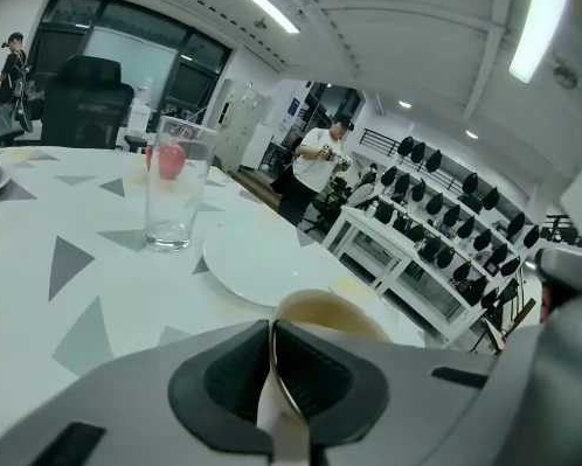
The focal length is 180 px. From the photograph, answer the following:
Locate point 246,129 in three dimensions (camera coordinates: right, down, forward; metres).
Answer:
(-0.895, -2.185, 3.297)

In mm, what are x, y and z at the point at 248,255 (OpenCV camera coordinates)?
(-54, 29, 220)

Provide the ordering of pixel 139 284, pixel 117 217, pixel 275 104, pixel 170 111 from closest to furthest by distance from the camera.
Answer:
pixel 139 284 < pixel 117 217 < pixel 170 111 < pixel 275 104

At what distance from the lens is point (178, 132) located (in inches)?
4.79

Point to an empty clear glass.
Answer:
[174,199]

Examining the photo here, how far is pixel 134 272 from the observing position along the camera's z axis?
0.405ft

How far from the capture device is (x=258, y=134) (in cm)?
363.4

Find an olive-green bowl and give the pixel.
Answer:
(330,311)

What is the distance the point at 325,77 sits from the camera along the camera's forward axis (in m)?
2.86

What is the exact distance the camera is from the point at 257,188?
3.32 meters

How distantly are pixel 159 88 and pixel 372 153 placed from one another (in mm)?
7915

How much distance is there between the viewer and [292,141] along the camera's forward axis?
516.7 centimetres

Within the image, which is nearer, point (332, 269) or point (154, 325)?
point (154, 325)

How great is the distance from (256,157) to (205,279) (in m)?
4.28

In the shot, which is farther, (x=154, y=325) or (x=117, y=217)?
(x=117, y=217)

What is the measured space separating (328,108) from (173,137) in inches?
295.14

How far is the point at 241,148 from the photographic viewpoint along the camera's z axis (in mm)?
3522

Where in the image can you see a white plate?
[256,264]

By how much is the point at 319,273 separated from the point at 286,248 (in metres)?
0.07

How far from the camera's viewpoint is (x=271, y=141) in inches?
173.83
